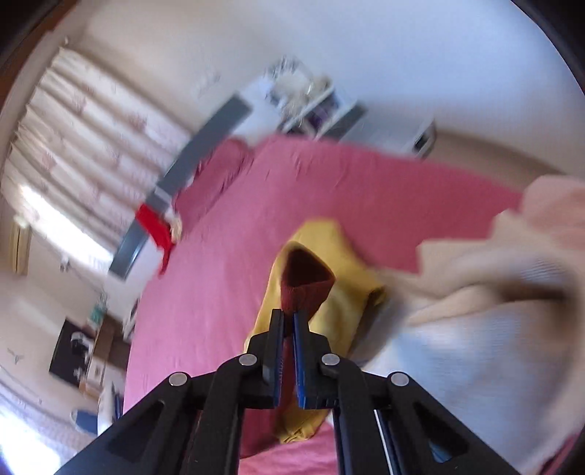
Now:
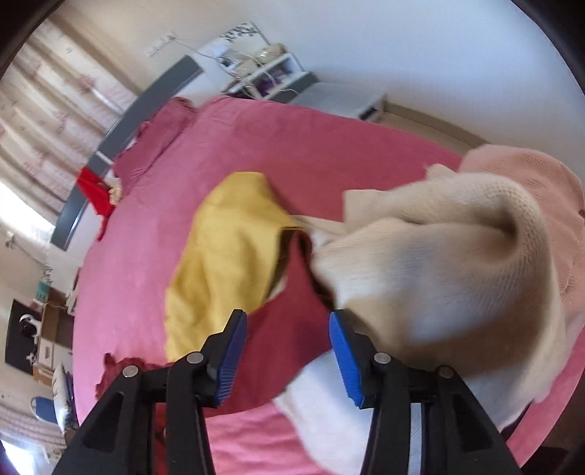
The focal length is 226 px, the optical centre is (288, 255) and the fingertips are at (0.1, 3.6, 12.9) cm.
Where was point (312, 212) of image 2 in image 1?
[389, 264]
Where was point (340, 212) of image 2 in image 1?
[417, 264]
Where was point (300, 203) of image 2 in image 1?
[377, 254]
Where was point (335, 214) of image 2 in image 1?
[412, 266]
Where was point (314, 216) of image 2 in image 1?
[392, 267]
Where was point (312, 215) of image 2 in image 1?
[389, 266]
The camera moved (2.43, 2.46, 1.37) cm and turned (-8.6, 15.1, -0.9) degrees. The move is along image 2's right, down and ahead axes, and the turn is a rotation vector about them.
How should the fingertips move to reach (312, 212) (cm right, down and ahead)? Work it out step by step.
Match in image 1: (389, 264)
Lens distortion: too large to triangulate
Depth ≈ 28.4 cm
Right of the camera ≈ 3.1 cm
Down from the camera ≈ -5.6 cm
From the fingertips = (right, down, depth) - fingertips = (3.1, -5.6, 28.4) - (0.1, 3.6, 12.9) = (3.0, -9.2, 15.5) cm
Would the fingertips close on that exact spot? no
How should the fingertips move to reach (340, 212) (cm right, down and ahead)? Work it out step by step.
Match in image 1: (417, 264)
Lens distortion: too large to triangulate
Depth ≈ 26.3 cm
Right of the camera ≈ 6.2 cm
Down from the camera ≈ -5.2 cm
From the fingertips = (right, down, depth) - fingertips = (6.2, -5.2, 26.3) - (0.1, 3.6, 12.9) = (6.1, -8.8, 13.4) cm
Would the fingertips close on that exact spot? no
